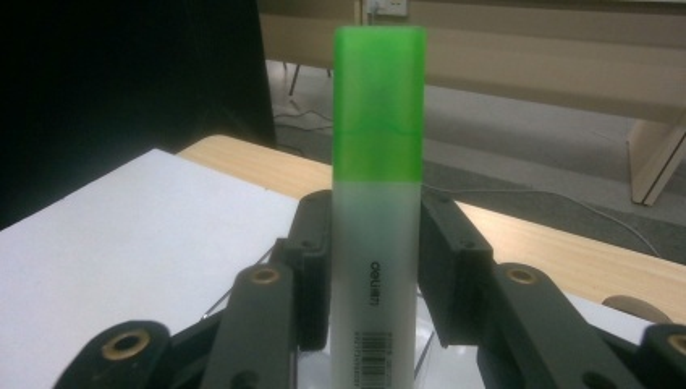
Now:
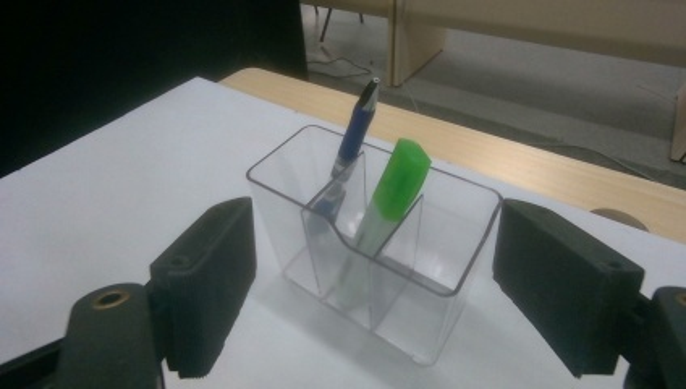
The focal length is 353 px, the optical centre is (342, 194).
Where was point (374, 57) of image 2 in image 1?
hidden
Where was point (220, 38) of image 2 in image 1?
[186, 98]
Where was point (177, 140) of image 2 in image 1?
[124, 228]
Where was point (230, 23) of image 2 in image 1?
[196, 83]
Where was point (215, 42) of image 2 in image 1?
[181, 102]
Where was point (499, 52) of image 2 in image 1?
[462, 103]
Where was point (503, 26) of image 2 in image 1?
[466, 81]
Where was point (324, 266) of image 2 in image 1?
out of view
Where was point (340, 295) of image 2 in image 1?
out of view
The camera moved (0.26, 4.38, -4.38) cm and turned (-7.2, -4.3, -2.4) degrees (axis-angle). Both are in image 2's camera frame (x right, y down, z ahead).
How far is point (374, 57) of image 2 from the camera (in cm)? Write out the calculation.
In image 1: hidden, so can't triangulate
Estimated depth ≈ 206.4 cm
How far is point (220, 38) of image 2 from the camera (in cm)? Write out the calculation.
In image 1: (186, 98)
Lens distortion: small
With the camera's turn undone = (186, 98) rotated by (7.2, 4.3, 2.4) degrees = (216, 46)
Shift in y = 46 - 38 = 8 px, too small to triangulate
Estimated depth ≈ 105.9 cm
